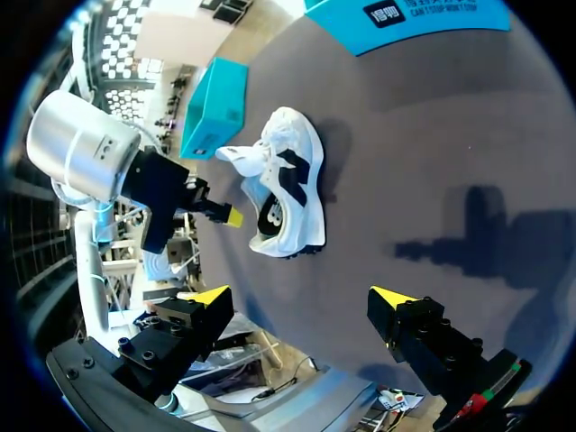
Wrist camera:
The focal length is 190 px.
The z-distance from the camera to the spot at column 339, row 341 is 31 cm.
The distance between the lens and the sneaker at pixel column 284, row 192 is 28 cm.
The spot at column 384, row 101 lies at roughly 23 cm from the camera.
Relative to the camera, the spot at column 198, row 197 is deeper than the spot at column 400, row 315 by 14 cm.
